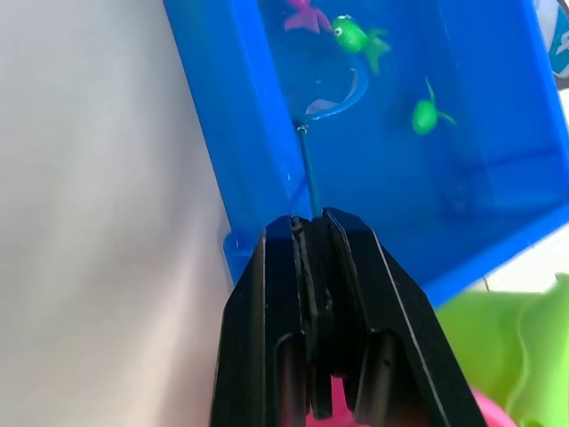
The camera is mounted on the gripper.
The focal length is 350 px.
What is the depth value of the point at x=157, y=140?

17.9 centimeters

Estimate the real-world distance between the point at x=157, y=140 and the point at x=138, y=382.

11.8 centimeters

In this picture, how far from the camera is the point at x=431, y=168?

23.8 centimeters

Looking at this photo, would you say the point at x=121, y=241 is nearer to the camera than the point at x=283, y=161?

no

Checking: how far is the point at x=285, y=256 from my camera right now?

6.8 centimeters

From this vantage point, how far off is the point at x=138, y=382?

16.4 centimeters

